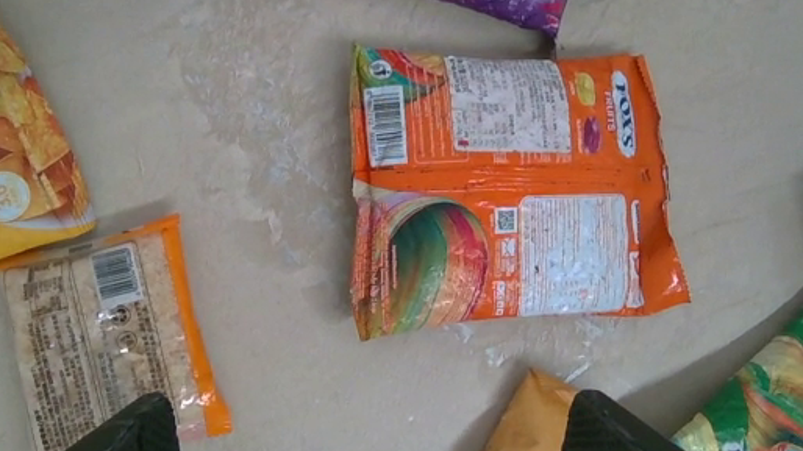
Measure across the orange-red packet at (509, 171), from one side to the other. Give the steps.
Real span ~ 12.0 cm
Opposite edges: (500, 62), (522, 315)
Apparent span = sqrt((522 - 500)**2 + (315 - 62)**2) = 254 px
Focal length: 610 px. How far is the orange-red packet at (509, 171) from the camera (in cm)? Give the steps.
Depth = focal length * real span / apparent span = 610 * 12.0 / 254 = 28.8 cm
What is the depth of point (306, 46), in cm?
29.4
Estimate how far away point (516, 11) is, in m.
0.295
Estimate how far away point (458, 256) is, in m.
0.272
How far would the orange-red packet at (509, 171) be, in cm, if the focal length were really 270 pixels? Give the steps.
Depth = focal length * real span / apparent span = 270 * 12.0 / 254 = 12.8 cm
